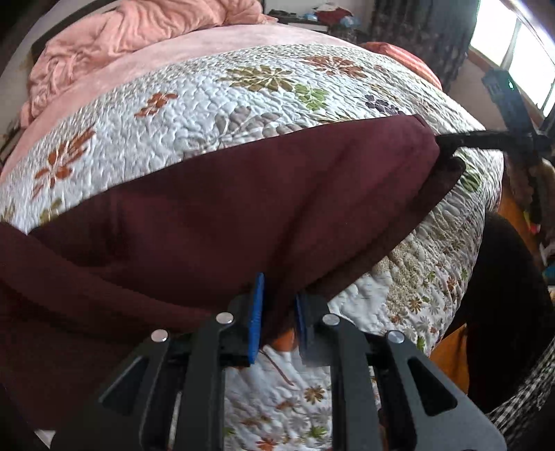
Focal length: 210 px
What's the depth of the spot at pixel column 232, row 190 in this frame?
0.155 metres
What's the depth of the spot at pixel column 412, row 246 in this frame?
0.163 metres
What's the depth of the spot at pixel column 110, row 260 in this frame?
0.124 metres
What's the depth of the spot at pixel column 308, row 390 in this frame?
0.105 metres
